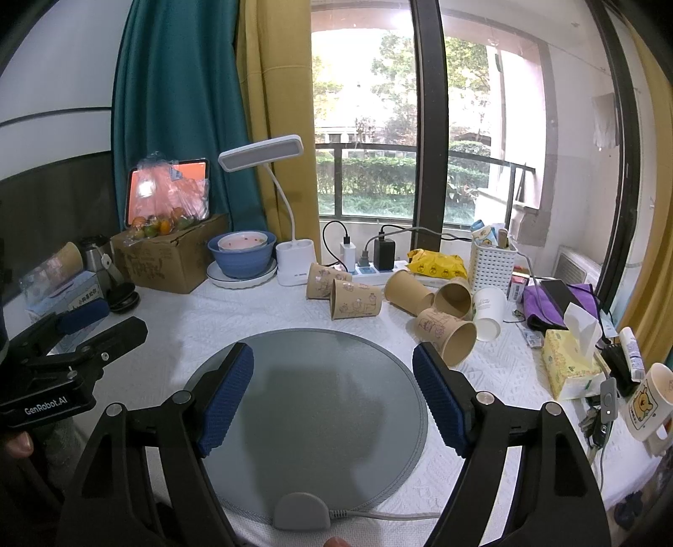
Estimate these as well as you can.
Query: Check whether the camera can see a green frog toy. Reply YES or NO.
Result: NO.
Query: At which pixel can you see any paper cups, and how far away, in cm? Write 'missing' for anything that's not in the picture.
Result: (356, 299), 43.8 cm
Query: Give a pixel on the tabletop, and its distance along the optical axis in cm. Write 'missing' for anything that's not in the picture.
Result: (236, 312), 47.8 cm
